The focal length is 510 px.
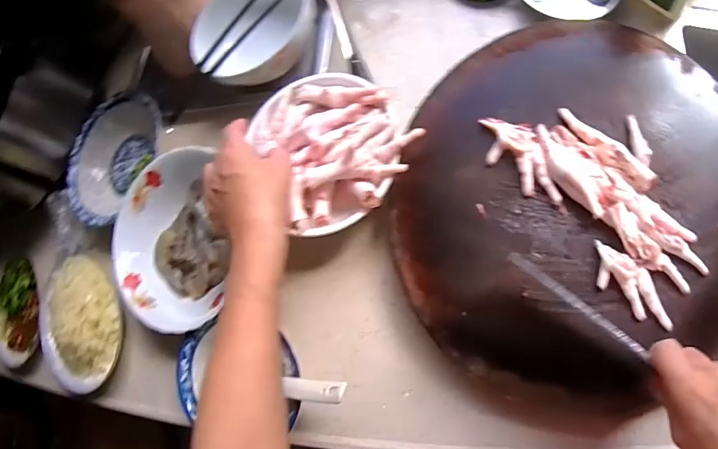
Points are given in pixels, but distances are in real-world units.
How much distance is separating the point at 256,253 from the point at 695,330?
0.380m

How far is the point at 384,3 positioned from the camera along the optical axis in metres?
0.566

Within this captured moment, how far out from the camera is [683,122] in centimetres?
40.6

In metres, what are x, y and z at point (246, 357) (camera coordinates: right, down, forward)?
(-0.080, 0.088, 0.332)

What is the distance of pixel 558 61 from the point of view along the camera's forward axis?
1.495ft

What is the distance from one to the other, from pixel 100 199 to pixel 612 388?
64.5 centimetres

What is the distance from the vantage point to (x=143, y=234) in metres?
0.558

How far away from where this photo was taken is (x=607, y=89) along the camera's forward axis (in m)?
0.436

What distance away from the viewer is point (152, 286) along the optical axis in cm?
53.6

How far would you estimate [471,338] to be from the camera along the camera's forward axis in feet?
1.387

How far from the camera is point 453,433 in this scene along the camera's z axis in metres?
0.447

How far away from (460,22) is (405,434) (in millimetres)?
437

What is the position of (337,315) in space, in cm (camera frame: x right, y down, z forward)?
(-2.4, 9.2, 51.3)

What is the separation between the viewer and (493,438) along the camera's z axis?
428 mm

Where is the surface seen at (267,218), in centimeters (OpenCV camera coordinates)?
(-7.1, -0.5, 38.4)
